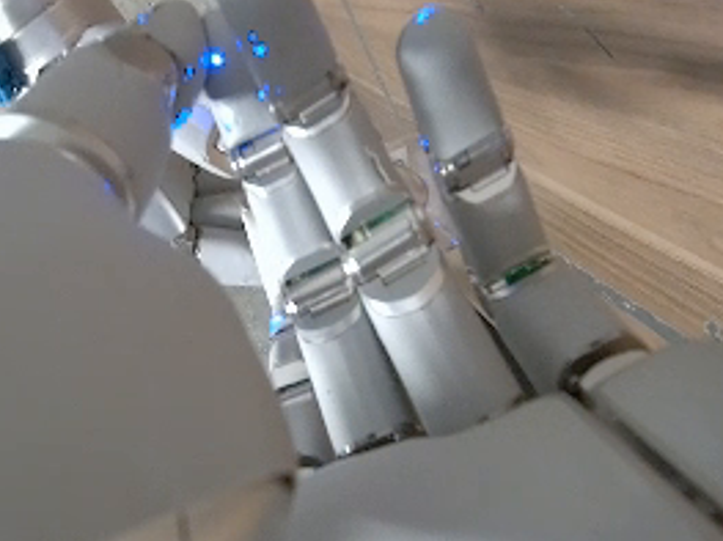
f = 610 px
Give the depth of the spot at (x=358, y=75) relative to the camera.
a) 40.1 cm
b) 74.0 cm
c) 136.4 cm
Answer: b)
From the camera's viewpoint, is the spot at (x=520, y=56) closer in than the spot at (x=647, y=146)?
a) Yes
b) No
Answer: b)
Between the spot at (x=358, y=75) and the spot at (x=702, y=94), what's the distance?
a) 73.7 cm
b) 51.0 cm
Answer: b)
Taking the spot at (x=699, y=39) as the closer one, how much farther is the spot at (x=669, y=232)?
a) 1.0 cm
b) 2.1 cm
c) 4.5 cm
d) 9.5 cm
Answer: d)
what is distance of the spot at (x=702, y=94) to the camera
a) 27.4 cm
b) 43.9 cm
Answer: a)
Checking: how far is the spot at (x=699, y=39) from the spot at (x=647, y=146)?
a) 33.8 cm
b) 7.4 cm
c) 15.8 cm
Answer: b)
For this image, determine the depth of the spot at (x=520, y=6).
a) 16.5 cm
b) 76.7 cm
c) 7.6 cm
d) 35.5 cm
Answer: d)
